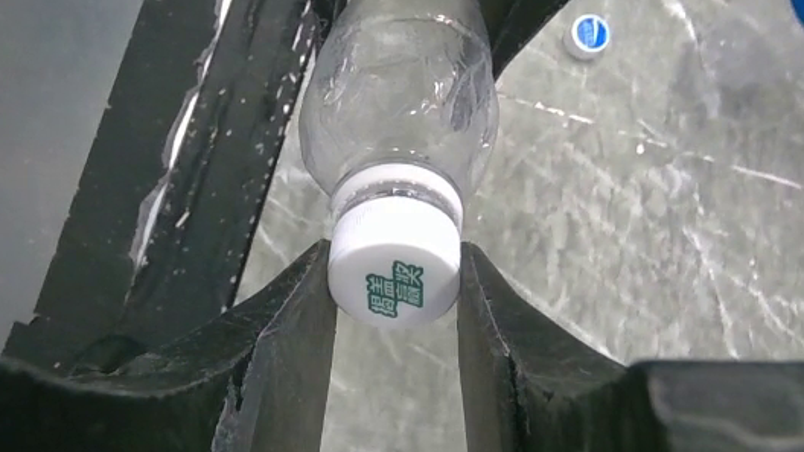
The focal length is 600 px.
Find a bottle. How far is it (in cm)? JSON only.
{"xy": [399, 108], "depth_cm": 15.0}
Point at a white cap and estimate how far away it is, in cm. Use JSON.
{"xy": [393, 268], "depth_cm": 12.6}
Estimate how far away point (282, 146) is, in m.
0.414
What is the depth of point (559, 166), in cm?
44.1
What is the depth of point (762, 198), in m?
0.461
